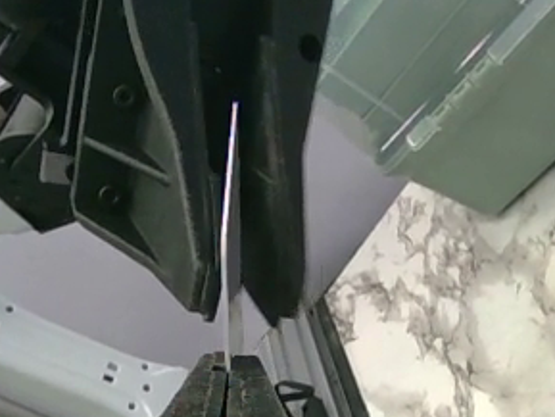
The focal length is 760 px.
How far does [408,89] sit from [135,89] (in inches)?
13.64

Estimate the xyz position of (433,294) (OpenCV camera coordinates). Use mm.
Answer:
(132, 74, 639)

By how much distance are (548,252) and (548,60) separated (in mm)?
132

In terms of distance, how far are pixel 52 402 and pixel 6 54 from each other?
301 mm

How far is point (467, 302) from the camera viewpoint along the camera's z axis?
58.7 centimetres

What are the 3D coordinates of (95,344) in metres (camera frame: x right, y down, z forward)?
(-0.137, 0.102, 0.557)

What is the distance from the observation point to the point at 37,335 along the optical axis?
21.16 inches

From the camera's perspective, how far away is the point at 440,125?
53.5cm

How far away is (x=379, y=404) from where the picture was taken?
2.045 feet

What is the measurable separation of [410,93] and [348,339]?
28.4 cm

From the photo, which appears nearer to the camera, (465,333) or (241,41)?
(241,41)

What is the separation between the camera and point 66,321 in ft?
2.890

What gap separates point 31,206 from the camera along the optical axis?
37.4 cm

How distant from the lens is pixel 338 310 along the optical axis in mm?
781

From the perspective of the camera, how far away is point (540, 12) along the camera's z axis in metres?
0.485

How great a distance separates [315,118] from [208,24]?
1.958 ft

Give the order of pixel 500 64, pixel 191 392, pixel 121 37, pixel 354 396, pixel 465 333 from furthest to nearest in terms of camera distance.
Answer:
pixel 354 396 → pixel 465 333 → pixel 500 64 → pixel 121 37 → pixel 191 392

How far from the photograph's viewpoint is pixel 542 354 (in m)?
0.486

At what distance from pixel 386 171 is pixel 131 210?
370mm

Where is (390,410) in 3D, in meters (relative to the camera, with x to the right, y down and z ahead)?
(0.092, 0.164, 0.604)

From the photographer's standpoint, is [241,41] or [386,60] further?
[386,60]

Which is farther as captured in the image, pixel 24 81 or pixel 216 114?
pixel 24 81

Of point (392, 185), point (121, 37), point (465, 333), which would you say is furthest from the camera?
point (392, 185)
